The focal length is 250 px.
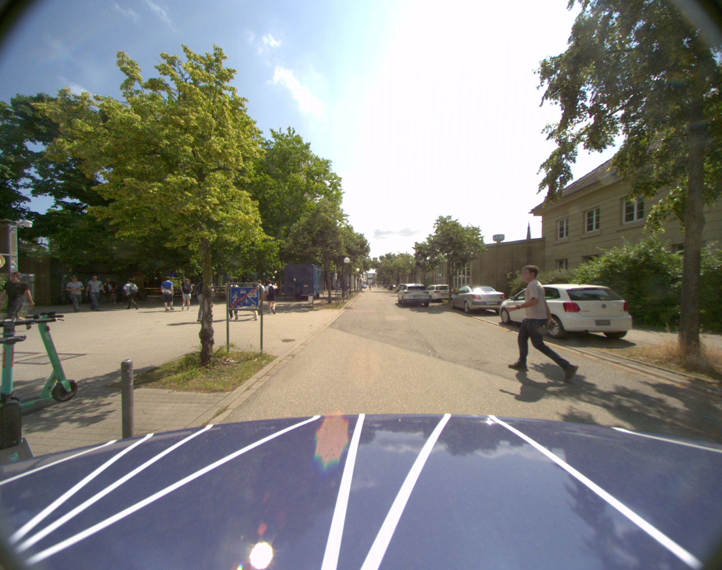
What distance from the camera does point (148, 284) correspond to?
2585 centimetres

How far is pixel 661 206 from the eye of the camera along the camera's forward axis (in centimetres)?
560

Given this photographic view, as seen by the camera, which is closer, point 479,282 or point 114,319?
point 114,319

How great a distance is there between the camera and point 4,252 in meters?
10.2

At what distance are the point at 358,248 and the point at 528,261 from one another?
14929 millimetres

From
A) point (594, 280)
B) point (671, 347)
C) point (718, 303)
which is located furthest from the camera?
point (594, 280)

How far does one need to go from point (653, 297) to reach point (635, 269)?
1.08 meters

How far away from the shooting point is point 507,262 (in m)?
21.5

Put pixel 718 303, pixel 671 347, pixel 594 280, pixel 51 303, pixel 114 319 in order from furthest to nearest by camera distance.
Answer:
pixel 51 303
pixel 114 319
pixel 594 280
pixel 718 303
pixel 671 347

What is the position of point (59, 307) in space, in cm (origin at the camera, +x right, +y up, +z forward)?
(-2005, -128, 1678)

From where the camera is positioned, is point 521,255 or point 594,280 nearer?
point 594,280

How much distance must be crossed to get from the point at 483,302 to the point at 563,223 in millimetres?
15821

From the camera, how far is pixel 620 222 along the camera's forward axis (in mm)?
14970

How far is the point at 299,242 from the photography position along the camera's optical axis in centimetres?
1626

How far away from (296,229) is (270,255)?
3.44 meters

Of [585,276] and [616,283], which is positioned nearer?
[616,283]

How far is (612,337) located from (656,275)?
5.44 metres

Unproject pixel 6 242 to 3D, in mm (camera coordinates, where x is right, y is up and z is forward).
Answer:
(-14078, 1783, 10035)

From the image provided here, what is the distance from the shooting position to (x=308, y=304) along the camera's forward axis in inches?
742

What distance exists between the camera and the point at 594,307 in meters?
6.14

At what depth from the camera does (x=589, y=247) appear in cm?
1699

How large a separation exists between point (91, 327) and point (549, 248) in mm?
28227

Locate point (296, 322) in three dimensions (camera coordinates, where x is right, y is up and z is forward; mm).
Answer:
(-2909, -1551, 11168)
